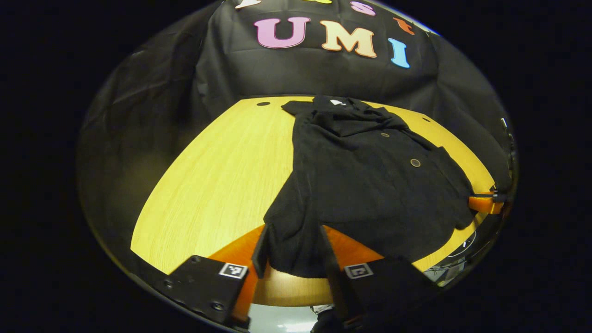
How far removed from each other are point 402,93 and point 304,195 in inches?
39.06

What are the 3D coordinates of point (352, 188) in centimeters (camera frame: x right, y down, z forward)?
(7.1, 2.9, 17.1)

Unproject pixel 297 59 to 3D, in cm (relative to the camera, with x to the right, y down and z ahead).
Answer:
(1.0, -64.8, 57.1)

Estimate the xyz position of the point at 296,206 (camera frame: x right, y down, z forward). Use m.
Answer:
(0.001, 0.047, 0.154)

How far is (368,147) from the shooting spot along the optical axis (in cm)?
23.0

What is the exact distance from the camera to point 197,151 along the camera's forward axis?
241 millimetres

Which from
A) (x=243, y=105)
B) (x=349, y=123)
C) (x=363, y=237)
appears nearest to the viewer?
(x=363, y=237)

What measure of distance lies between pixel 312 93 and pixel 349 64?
307 millimetres

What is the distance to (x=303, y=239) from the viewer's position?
0.122 metres

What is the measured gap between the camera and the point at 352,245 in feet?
0.295

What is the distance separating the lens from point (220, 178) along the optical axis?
0.612 feet

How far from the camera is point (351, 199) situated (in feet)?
0.520

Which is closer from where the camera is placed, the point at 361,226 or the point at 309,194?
the point at 361,226

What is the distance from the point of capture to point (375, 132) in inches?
11.28

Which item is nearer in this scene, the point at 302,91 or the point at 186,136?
the point at 186,136

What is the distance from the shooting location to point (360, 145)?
23.3 cm

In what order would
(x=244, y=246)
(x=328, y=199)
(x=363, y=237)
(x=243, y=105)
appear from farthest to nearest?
(x=243, y=105) → (x=328, y=199) → (x=363, y=237) → (x=244, y=246)

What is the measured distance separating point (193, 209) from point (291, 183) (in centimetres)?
13.2

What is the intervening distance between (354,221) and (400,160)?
15.9cm

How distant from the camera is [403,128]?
0.996 ft

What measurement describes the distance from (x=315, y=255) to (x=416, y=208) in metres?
0.145

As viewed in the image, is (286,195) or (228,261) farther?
(286,195)

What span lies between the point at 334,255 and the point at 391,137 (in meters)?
0.310
